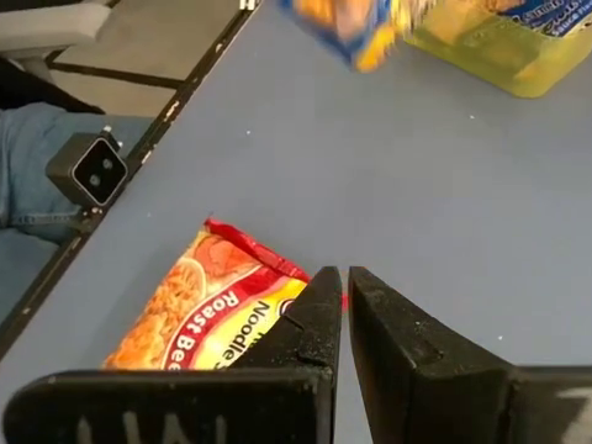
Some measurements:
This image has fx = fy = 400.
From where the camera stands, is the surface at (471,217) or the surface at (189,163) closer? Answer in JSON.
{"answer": "surface at (471,217)"}
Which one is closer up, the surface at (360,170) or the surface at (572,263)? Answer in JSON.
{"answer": "surface at (572,263)"}
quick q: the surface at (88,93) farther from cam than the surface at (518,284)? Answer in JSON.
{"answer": true}
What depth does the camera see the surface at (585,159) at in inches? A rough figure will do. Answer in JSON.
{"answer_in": 12}
